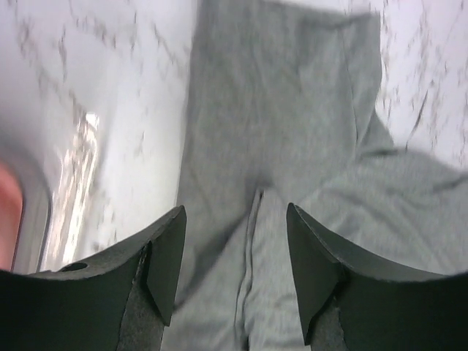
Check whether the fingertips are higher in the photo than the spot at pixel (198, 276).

yes

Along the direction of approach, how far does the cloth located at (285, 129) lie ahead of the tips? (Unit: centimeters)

13.2cm

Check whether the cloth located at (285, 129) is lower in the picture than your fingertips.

no

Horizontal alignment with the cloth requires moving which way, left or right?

right

